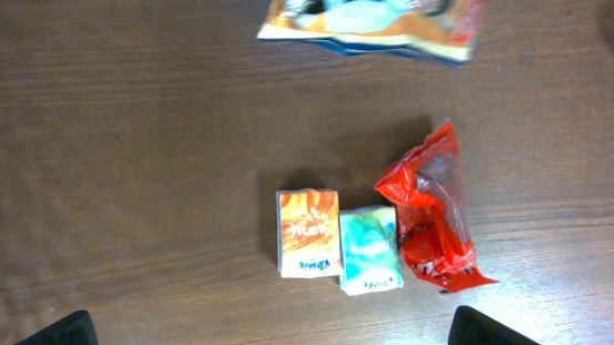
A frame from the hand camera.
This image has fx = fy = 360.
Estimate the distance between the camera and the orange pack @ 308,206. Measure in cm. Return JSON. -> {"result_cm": 30.9}
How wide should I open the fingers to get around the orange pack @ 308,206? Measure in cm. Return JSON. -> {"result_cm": 5.2}
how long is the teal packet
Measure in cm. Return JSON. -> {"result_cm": 7.4}
